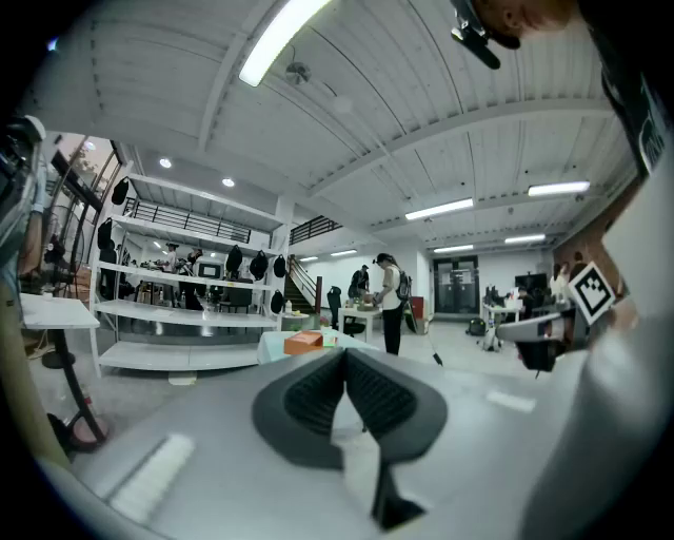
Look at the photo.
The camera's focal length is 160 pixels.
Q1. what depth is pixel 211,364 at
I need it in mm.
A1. 1187 mm.

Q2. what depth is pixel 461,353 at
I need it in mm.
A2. 2220 mm.

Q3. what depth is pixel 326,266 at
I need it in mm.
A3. 6487 mm.

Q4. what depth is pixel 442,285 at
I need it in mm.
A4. 5771 mm.

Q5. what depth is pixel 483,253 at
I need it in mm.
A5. 4835 mm.

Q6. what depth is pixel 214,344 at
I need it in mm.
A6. 1676 mm.

